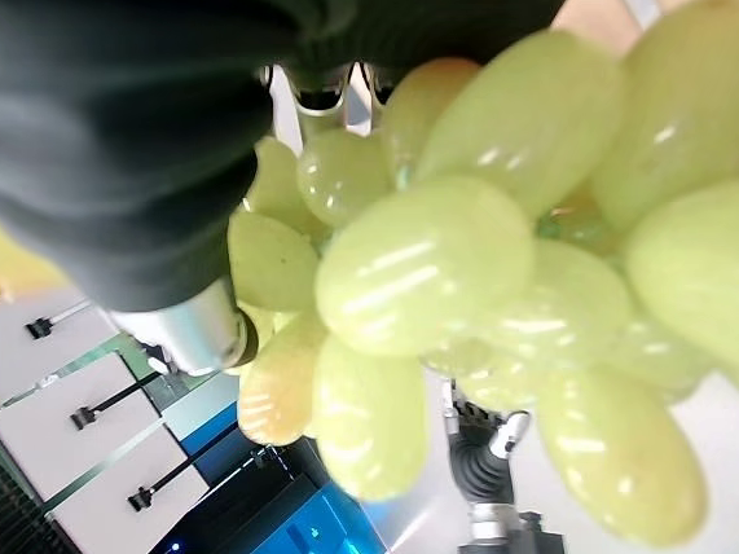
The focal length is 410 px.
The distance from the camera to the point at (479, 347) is 73mm.
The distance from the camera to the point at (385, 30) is 69mm.
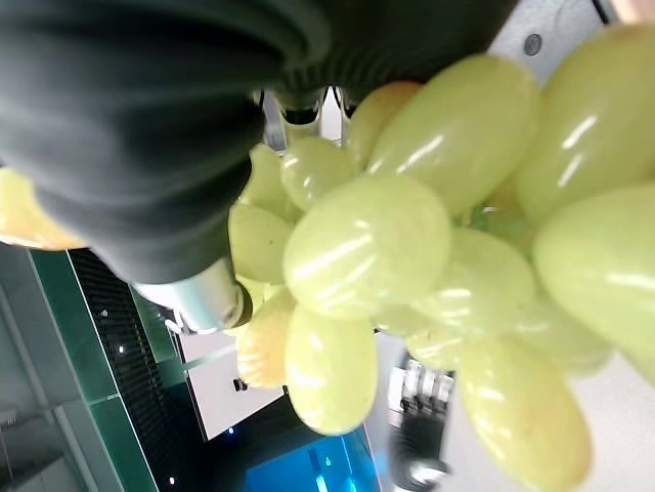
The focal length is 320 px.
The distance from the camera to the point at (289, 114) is 119mm.
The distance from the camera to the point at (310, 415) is 78mm.
